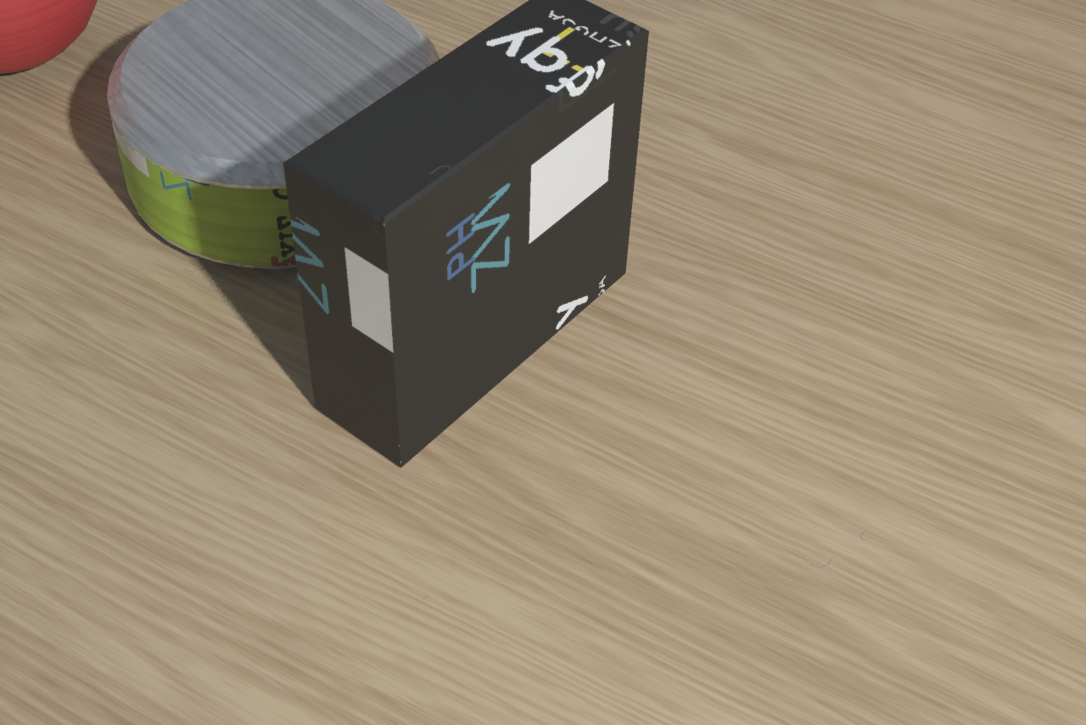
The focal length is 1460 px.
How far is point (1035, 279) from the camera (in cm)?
37.7
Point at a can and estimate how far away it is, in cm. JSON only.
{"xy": [246, 111], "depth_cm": 35.8}
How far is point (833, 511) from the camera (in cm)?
32.4
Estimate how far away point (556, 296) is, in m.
0.347
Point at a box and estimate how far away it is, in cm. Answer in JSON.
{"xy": [466, 218], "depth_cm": 29.7}
